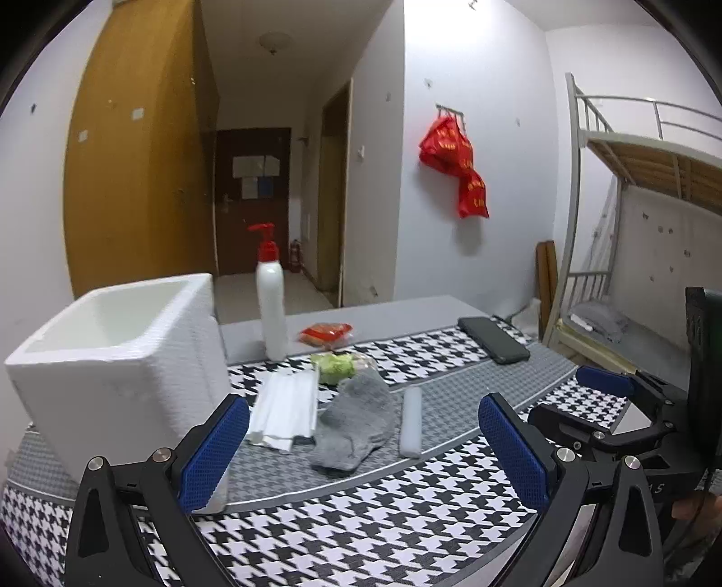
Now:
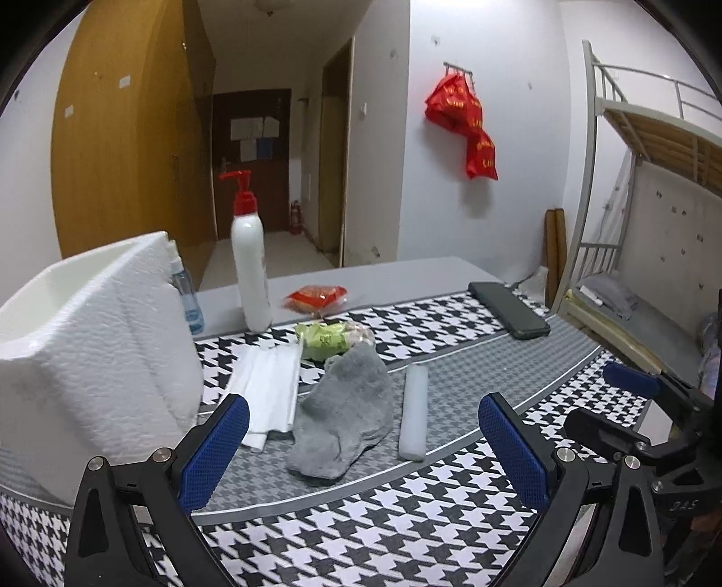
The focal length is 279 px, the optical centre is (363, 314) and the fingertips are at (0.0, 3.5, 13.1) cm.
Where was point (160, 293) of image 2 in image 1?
[208, 323]
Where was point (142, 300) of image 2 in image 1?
[200, 328]
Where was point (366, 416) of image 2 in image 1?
[372, 424]
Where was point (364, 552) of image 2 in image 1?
[375, 527]
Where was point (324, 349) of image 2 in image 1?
[336, 374]
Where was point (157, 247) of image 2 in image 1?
[206, 286]
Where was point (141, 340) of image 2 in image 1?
[200, 359]
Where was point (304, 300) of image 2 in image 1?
[316, 336]
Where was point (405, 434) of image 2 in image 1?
[404, 438]
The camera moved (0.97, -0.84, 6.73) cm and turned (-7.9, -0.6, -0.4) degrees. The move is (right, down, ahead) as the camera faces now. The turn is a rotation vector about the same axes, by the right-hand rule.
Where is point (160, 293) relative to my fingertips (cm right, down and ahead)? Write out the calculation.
Match in image 1: (208, 323)
Lens distortion: too large to triangulate
Depth by eye ~ 17.1 cm
Right of the camera ~ -15.5 cm
Down from the camera ~ -1.6 cm
Offset = (right, down, depth) - fingertips = (-15.5, -1.6, 17.1) - (0.0, 3.5, 13.1) = (-15.5, -5.1, 4.0) cm
Between the fingers? no
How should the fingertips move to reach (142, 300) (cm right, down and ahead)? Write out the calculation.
Match in image 1: (200, 328)
Lens distortion: too large to triangulate
Depth by eye ~ 14.1 cm
Right of the camera ~ -14.5 cm
Down from the camera ~ -0.9 cm
Offset = (right, down, depth) - fingertips = (-14.5, -0.9, 14.1) - (0.0, 3.5, 13.1) = (-14.5, -4.4, 1.0) cm
Between the fingers? no
